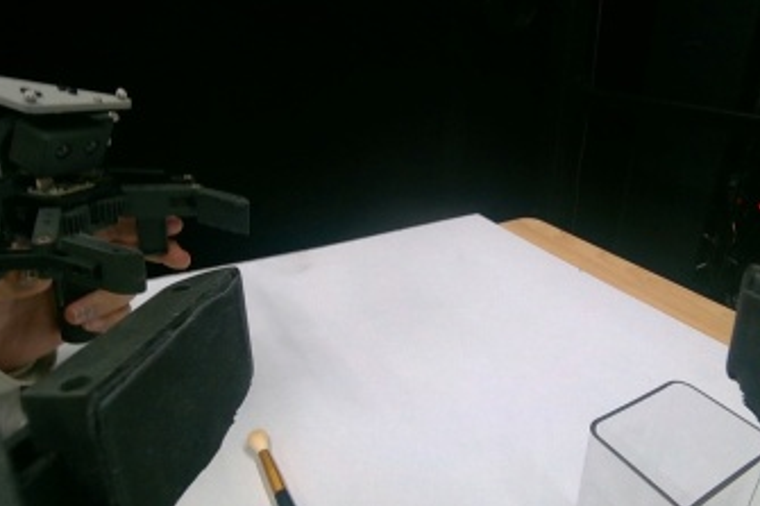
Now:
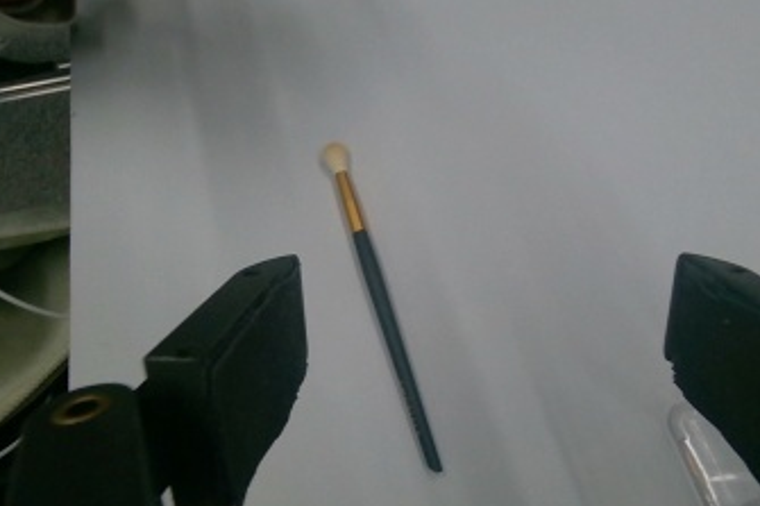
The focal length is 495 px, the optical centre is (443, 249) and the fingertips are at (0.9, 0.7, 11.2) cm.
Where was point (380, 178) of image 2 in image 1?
[296, 450]
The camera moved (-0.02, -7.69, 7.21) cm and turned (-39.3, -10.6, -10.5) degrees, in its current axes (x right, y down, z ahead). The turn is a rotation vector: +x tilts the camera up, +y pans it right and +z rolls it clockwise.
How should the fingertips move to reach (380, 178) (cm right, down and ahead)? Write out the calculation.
Match in image 1: (296, 450)
Lens distortion: small
With the camera's turn undone = (296, 450) rotated by (39.3, 10.6, 10.5) degrees = (395, 75)
Parallax in y = 75 - 178 = -103 px
Pixels from centre = 75 - 249 = -174 px
Depth = (focal length * move down - pixels from centre * move ahead) / parallax = (495 * (-7.69) - (-174) * 7.21) / (-103) = (-3806.55 - (-1254.54)) / (-103) = -2552.01 / (-103) = 24.8 cm
Right of the camera = (x - centre x) * depth / focal length = (380 - 443) * 24.8 / 495 = -3.2 cm
Down from the camera = (y - centre y) * depth / focal length = (178 - 249) * 24.8 / 495 = -3.6 cm
Offset = (right, down, depth) - fingertips = (-3.2, -3.6, 24.8) - (0.9, 0.7, 11.2) = (-4.1, -4.3, 13.6) cm
Between the fingers? no
